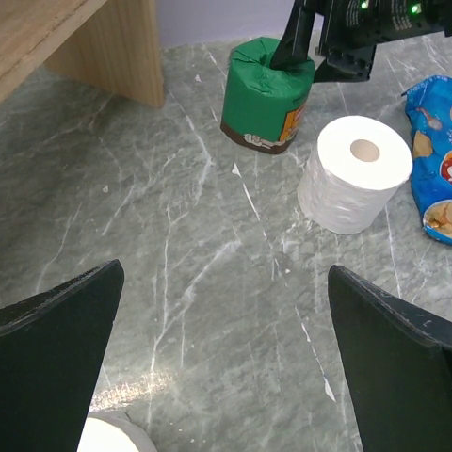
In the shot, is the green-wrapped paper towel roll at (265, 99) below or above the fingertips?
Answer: above
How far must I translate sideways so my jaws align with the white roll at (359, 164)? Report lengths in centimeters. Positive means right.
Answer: +13.9
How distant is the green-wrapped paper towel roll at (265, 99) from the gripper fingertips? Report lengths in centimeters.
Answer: 35.5
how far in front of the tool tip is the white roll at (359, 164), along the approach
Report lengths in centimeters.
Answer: 23.8
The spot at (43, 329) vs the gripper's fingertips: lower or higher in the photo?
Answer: lower
